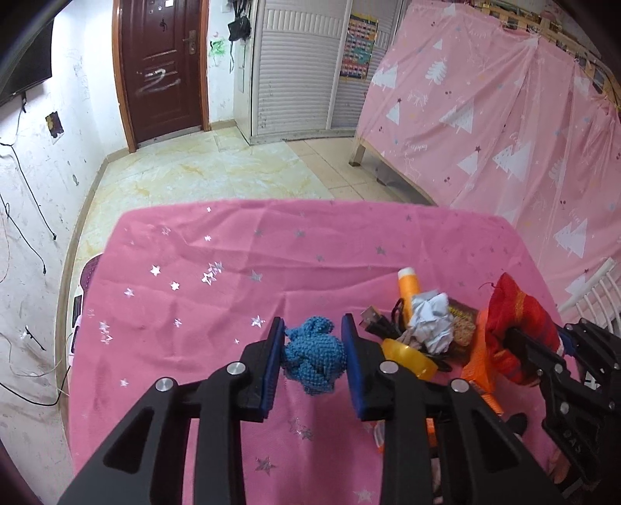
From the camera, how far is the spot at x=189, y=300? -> ~165 mm.
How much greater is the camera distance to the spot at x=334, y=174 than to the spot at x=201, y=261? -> ~1503 mm.
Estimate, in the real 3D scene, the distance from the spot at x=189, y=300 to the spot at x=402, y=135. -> ~1541 mm.
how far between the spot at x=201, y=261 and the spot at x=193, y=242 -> ~25 mm.
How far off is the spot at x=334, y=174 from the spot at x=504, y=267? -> ~1603 mm.
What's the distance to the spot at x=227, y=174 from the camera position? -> ~1545 mm.
